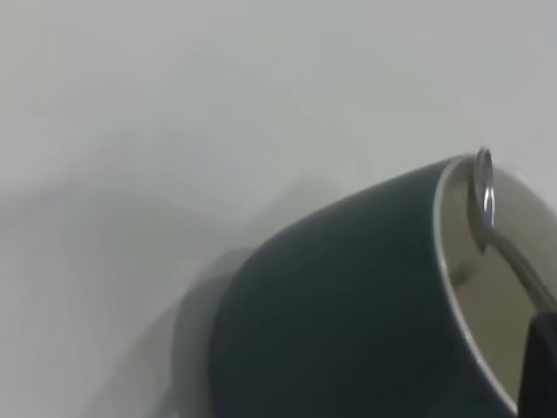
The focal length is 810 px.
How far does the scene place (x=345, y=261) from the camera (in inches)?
7.67

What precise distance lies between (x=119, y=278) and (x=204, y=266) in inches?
1.24

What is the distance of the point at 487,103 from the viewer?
449 millimetres

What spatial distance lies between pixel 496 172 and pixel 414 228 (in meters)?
0.049

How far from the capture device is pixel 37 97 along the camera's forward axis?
0.237 m

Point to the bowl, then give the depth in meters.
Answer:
(345,326), 0.188 meters

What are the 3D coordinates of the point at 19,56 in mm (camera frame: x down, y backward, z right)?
(-45, -238, -75)

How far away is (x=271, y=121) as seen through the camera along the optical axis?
307mm

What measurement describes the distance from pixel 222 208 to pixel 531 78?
0.311m

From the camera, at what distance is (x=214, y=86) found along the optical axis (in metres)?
0.293

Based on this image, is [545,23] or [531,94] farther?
[545,23]

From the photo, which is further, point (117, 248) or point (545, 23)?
point (545, 23)

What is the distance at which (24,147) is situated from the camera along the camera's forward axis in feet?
0.744

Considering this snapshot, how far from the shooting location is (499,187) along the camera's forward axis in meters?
0.222

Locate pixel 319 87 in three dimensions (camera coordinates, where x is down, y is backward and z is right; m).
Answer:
(-0.051, -0.339, 0.017)

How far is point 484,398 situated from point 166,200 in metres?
0.122

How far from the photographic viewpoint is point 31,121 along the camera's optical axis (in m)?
0.232

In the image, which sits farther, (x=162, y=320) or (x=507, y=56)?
(x=507, y=56)
